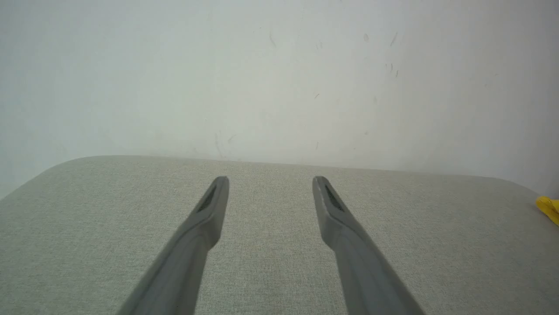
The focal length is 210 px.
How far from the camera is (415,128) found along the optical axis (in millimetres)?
569

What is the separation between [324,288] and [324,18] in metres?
0.47

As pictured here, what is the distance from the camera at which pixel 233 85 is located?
0.49m

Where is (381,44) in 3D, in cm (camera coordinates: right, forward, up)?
(22.6, 46.8, 23.2)

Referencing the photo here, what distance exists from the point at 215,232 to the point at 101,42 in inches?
21.80

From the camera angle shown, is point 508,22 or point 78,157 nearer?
point 508,22

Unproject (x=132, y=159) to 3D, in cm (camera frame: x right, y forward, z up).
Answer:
(-28.4, 41.7, -1.6)

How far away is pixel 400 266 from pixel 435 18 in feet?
1.67

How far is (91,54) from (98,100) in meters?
0.10

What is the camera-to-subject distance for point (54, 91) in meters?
0.47

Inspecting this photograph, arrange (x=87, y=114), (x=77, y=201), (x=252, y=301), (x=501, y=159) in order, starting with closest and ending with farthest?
(x=252, y=301) < (x=77, y=201) < (x=87, y=114) < (x=501, y=159)

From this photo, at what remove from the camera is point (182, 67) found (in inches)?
18.32

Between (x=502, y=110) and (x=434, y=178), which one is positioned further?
(x=502, y=110)

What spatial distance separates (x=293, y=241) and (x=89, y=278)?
0.20 m

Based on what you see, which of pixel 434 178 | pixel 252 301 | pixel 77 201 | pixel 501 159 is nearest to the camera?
pixel 252 301

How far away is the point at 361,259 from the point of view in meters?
0.06

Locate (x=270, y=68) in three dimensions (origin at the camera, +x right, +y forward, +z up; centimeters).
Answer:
(-1.8, 47.6, 18.2)

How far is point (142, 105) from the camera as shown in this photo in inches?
19.63

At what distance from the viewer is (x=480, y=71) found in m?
0.51

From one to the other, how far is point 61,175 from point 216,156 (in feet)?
0.99

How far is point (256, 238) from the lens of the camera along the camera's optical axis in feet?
0.81

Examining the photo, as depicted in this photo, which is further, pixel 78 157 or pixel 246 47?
pixel 78 157

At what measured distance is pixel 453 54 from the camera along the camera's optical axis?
1.589 feet
